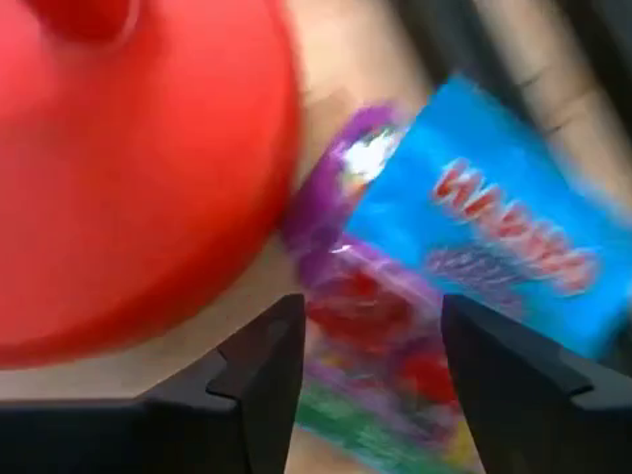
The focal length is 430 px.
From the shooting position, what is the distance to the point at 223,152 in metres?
0.12

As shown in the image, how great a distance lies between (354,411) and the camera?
0.12 metres

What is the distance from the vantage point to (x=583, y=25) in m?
0.15

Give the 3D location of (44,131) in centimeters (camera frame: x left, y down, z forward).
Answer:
(7.2, -2.8, 11.6)

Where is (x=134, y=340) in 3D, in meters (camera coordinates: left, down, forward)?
(0.050, 0.029, 0.122)

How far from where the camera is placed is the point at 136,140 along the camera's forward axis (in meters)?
0.12

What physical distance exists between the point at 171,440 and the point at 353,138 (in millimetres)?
114

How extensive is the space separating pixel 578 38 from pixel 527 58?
0.87 inches

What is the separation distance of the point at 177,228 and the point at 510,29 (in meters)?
0.14

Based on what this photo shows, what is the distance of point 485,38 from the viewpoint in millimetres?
147

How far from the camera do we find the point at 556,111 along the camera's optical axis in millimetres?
147

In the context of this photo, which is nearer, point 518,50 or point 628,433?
point 628,433

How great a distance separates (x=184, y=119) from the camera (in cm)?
12.3

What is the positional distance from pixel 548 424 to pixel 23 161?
132 millimetres

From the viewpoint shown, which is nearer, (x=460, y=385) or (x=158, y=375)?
(x=460, y=385)

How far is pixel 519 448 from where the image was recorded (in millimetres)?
69

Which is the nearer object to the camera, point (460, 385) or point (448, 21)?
point (460, 385)
